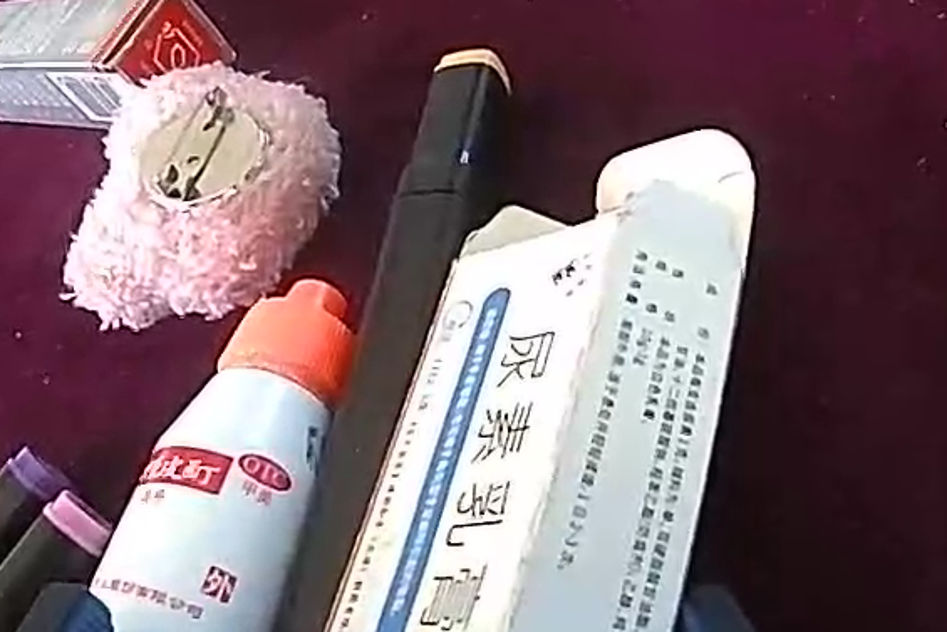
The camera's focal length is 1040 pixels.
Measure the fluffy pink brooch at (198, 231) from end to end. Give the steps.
Actual span ≈ 4.9 cm
Edges: (169, 319), (251, 74)
Span in the image = sqrt((251 - 169)^2 + (319 - 74)^2) = 258 px
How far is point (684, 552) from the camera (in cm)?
10.7
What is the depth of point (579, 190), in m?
0.169
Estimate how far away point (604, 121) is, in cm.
17.4
